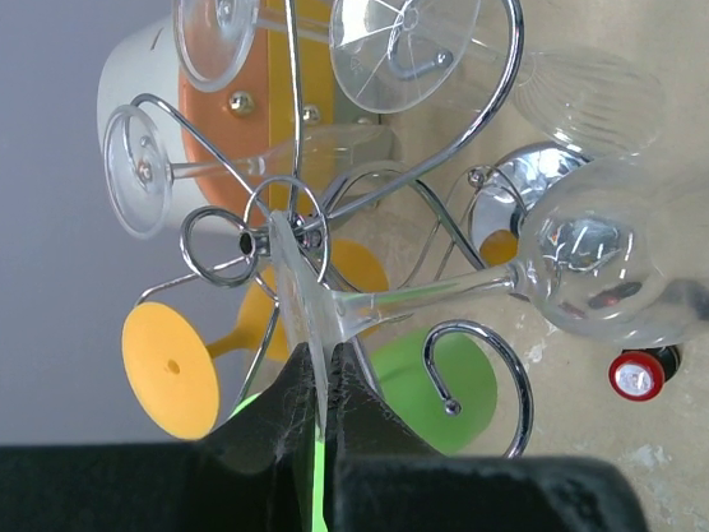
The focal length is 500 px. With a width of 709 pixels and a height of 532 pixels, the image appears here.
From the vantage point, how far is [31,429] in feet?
1.913

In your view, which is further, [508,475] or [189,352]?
[189,352]

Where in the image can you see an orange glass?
(171, 366)

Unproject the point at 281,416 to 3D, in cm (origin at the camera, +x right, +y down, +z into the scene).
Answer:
(-1.3, 2.7, 8.9)

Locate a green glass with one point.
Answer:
[431,388]

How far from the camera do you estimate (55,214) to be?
56.0cm

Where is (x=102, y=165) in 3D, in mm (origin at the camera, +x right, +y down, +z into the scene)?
(-300, -120, 587)

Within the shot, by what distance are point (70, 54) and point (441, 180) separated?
42.9 centimetres

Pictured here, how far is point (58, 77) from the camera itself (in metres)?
0.536

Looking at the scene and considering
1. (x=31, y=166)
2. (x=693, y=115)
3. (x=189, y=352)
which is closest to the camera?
(x=189, y=352)

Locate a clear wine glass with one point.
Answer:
[610,268]

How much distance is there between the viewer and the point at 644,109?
0.399 m

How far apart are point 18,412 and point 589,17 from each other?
2.365ft

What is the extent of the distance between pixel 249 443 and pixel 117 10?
63.9 cm

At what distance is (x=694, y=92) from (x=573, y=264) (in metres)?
0.325

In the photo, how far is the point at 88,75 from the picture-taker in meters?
0.558

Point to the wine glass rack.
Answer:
(457,139)

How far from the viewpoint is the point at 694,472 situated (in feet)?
1.309

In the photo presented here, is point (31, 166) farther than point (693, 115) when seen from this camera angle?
Yes

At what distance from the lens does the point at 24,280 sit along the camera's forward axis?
550 mm

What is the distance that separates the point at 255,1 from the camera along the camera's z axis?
18.9 cm
